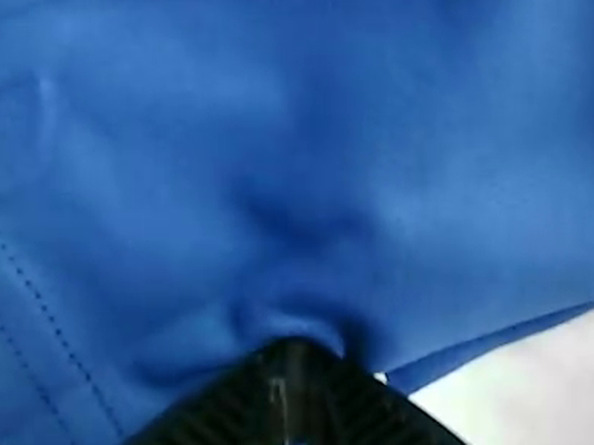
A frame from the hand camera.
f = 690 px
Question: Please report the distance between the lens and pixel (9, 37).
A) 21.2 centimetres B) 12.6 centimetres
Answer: B)

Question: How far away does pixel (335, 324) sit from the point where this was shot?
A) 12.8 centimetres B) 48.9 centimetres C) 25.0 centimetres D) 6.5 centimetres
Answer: A)

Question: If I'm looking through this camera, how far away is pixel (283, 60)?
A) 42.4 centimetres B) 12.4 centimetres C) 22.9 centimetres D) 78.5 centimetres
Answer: B)

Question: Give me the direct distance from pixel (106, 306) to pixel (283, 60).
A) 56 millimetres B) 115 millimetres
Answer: A)

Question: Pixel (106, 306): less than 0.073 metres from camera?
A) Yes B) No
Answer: B)

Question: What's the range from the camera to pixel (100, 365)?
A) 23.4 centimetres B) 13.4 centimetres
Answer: B)

